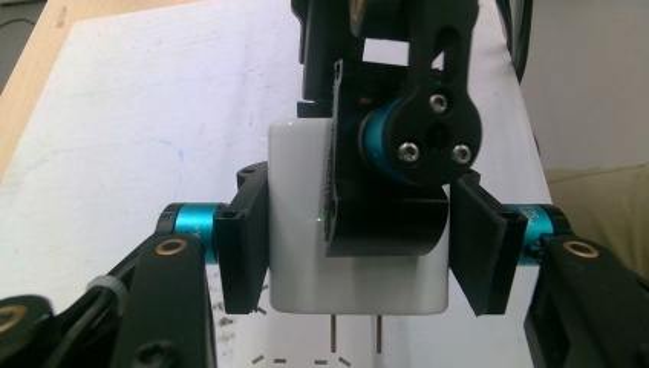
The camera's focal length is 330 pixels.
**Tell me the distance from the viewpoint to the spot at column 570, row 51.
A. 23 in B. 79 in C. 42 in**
C

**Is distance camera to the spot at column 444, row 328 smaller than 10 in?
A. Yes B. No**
A

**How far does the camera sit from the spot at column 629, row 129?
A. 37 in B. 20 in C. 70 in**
A

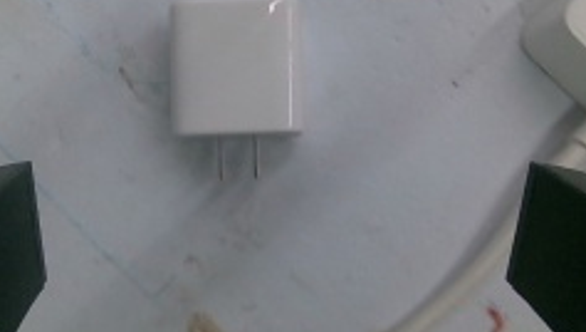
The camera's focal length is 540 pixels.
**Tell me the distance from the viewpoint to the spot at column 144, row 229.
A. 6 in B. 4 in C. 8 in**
C

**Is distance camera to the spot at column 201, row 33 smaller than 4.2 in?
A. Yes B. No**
B

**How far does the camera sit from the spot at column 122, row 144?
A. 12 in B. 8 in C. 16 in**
B

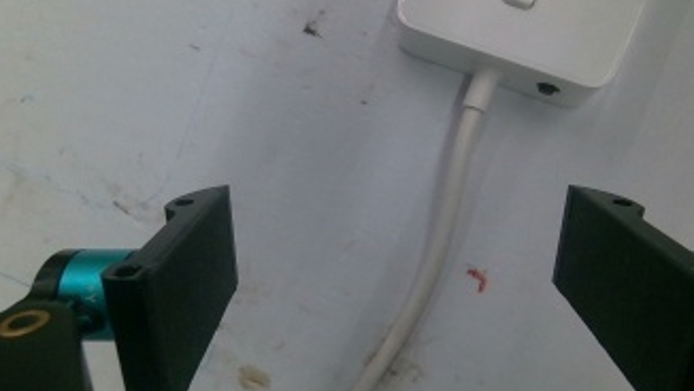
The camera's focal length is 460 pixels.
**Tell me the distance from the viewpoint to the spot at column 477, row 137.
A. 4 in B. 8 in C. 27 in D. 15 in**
B

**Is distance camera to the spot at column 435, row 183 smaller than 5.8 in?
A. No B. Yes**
A

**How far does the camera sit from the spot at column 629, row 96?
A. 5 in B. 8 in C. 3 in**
B

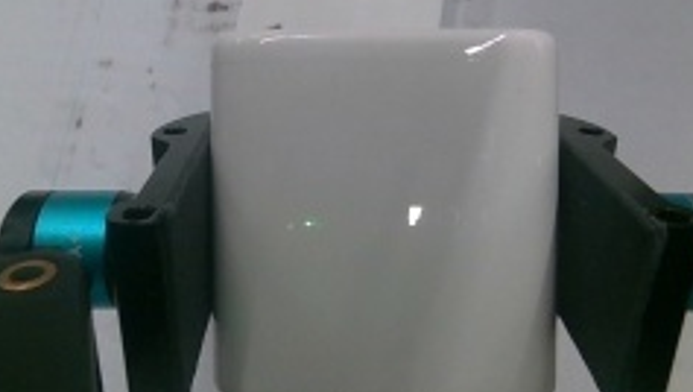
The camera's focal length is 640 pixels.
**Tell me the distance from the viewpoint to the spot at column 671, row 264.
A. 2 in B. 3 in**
B

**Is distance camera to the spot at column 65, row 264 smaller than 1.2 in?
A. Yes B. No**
B

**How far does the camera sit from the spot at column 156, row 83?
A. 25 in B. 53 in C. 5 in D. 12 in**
D

